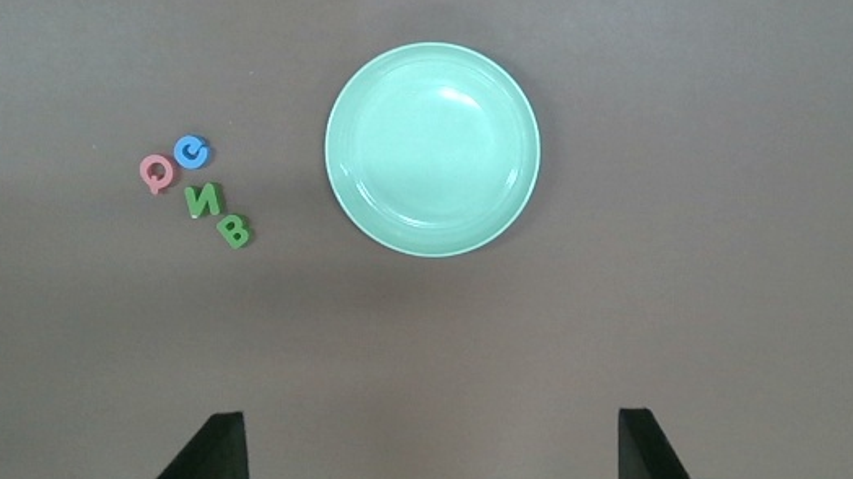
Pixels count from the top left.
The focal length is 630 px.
**Question:** up/down in my cam frame to face the green plate near 435,150
**Answer:** up

**Question:** Distance from the jaw tips to the green plate near 435,150 along the approach axis, in centimeters? Leave out the unit.
**Answer:** 44.6

